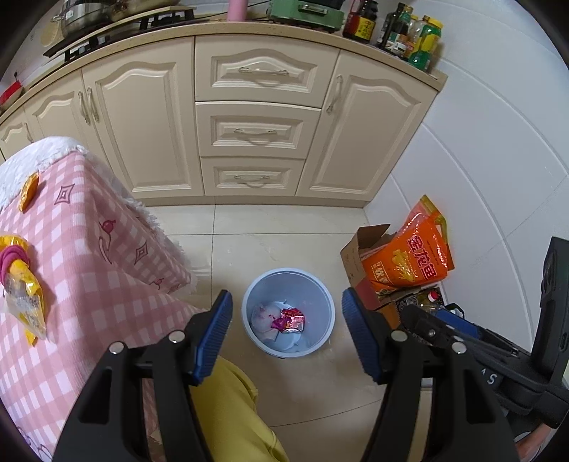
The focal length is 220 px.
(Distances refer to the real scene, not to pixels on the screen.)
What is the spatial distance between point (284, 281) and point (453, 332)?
573mm

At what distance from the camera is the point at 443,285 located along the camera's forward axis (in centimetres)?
61.9

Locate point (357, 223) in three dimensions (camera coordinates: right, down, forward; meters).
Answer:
(0.370, -0.074, 1.105)

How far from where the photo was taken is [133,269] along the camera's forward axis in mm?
220

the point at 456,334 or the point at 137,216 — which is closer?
the point at 456,334

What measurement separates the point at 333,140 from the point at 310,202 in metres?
0.376

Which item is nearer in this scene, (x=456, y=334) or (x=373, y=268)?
(x=456, y=334)

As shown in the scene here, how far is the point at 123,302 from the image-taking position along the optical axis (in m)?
0.122

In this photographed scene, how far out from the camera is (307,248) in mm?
972

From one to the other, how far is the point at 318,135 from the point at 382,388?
1025 mm

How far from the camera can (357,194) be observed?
1.033 meters

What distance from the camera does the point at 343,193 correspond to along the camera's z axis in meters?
1.014

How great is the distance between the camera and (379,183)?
96.9cm

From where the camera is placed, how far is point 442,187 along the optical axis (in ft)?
2.020

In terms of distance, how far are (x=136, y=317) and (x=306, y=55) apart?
2.230ft

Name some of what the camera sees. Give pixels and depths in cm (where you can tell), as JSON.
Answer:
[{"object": "magenta wrapper", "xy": [290, 319], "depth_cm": 73.6}, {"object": "pale blue bin", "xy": [322, 295], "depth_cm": 60.8}, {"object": "orange bag", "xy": [413, 259], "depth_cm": 68.6}, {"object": "cardboard box", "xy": [359, 248]}, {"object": "pink checked table", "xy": [88, 270]}, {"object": "yellow packet", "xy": [20, 295]}]

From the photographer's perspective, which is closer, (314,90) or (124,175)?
(314,90)

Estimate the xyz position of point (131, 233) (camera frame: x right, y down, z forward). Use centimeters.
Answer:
(-17.0, -0.5, 19.7)
